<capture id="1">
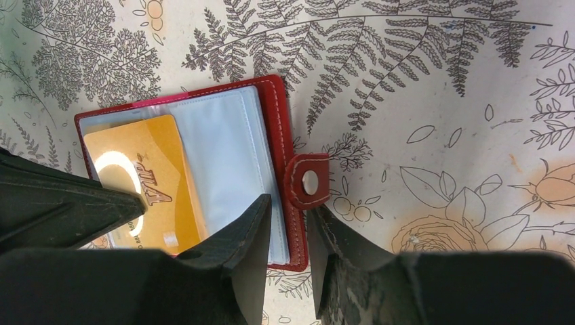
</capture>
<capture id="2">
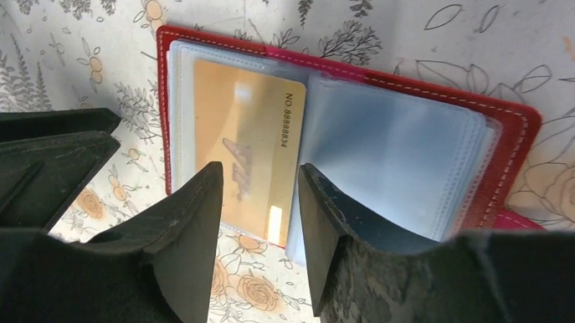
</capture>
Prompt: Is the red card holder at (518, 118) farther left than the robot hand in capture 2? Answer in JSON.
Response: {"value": false}

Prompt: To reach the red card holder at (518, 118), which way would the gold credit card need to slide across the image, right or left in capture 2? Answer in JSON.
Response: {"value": "right"}

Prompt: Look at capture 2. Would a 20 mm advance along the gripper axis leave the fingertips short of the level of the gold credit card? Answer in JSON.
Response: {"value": true}

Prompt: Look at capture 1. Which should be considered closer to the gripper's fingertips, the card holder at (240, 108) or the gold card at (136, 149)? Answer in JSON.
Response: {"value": "card holder"}

